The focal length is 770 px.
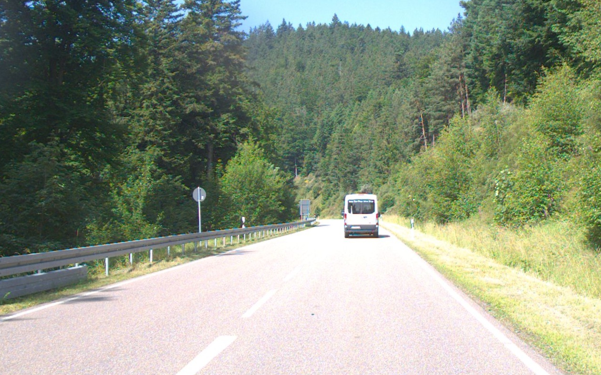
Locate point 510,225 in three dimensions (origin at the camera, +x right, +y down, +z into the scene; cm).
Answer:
(804, 137, 2891)

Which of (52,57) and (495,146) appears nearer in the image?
(52,57)

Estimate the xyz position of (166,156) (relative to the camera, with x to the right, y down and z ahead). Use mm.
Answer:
(-12657, -2791, 74614)

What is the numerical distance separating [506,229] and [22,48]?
27.7 m

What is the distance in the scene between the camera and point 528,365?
25.1 feet

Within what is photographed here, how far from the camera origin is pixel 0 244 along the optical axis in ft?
71.9

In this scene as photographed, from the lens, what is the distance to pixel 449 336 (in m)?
9.60

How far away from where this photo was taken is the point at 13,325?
36.3ft

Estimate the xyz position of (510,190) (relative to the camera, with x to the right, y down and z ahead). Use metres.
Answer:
(8.09, 0.11, 29.20)

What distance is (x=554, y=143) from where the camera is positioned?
32.2 meters

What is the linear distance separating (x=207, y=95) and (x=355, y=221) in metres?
37.5

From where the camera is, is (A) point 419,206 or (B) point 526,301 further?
(A) point 419,206

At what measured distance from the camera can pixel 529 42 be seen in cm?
5736

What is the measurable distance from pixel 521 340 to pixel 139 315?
5743 millimetres

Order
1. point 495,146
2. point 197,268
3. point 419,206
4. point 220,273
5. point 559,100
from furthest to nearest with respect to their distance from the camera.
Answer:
point 419,206
point 495,146
point 559,100
point 197,268
point 220,273

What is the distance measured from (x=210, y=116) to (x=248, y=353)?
7379cm

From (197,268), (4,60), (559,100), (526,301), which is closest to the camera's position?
(526,301)

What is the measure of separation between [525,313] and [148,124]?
64707 millimetres

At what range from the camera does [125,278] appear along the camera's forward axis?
60.4 ft

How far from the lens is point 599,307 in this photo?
11695mm

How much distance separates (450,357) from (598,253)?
11.7 meters

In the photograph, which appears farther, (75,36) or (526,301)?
(75,36)

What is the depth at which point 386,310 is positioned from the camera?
477 inches
